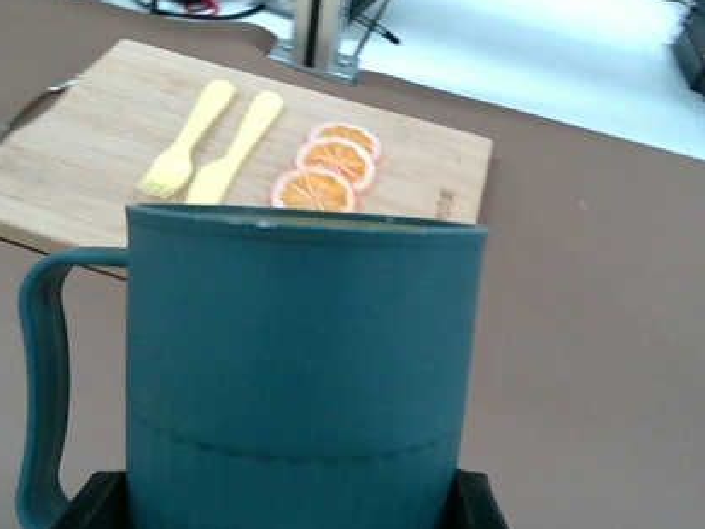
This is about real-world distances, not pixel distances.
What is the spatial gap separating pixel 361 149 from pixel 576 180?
18.5 cm

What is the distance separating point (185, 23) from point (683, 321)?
19.81 inches

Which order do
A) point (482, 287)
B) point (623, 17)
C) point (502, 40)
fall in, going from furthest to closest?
point (623, 17) > point (502, 40) > point (482, 287)

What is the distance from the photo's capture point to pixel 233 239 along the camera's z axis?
4.40 inches

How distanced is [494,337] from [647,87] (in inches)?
17.12

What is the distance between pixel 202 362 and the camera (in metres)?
0.118

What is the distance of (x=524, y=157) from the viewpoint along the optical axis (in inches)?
21.90

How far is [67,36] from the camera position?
58.9cm

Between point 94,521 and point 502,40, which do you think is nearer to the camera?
point 94,521

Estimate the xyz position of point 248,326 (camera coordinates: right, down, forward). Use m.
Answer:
(-0.018, 0.011, 0.114)

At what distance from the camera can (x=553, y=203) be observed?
51.8 centimetres

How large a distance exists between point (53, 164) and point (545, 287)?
0.342 meters

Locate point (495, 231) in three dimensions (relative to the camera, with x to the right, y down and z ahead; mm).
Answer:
(104, -24, 484)

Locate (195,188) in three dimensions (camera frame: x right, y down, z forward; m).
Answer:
(-0.104, -0.050, 0.437)

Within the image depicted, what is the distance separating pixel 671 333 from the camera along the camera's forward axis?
0.438 m

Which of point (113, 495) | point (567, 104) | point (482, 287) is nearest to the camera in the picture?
point (113, 495)

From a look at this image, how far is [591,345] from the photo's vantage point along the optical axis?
41.9 cm

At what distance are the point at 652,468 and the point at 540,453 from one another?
6.3 centimetres

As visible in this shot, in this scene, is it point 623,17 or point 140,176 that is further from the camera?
point 623,17

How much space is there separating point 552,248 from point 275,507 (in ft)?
1.299

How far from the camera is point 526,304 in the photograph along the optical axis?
0.436 metres

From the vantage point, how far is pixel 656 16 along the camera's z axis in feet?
2.782

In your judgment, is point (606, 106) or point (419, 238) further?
point (606, 106)
